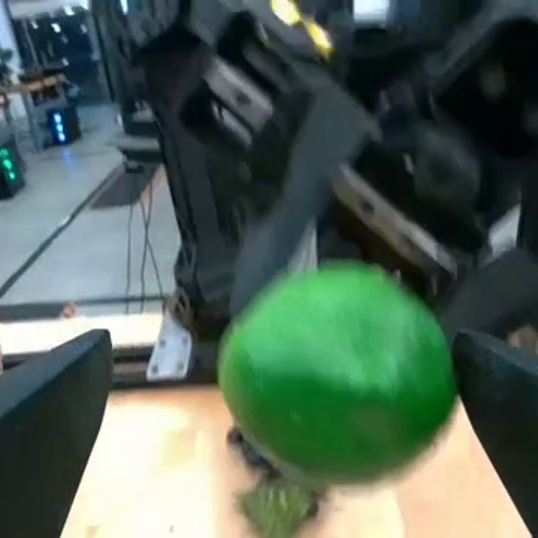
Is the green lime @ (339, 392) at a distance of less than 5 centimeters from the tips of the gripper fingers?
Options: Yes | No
Yes
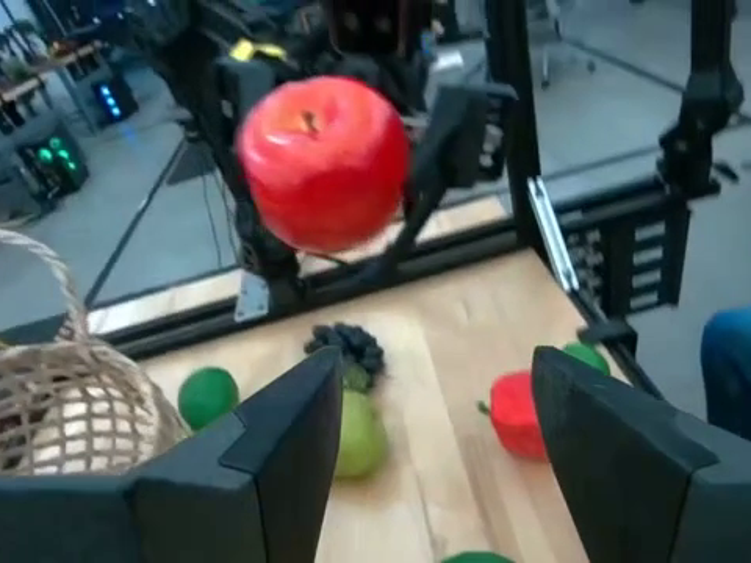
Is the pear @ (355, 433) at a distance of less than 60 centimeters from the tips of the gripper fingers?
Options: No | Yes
Yes
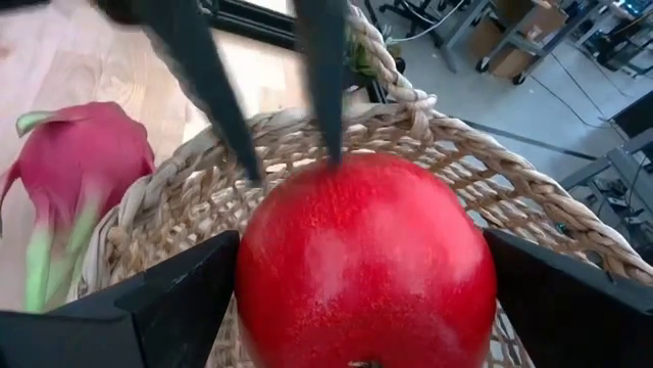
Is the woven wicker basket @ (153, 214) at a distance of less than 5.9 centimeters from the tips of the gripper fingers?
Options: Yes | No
No
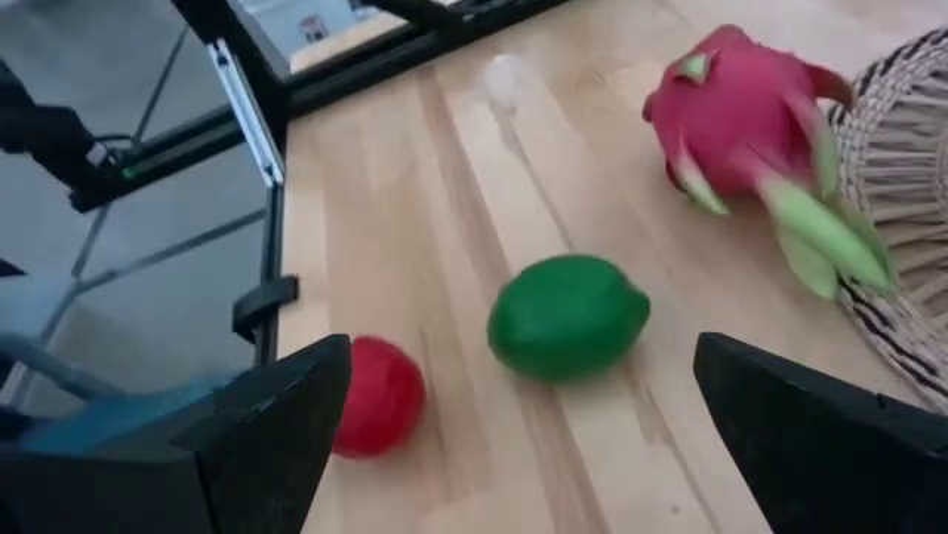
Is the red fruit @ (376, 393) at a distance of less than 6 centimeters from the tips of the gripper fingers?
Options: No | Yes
No
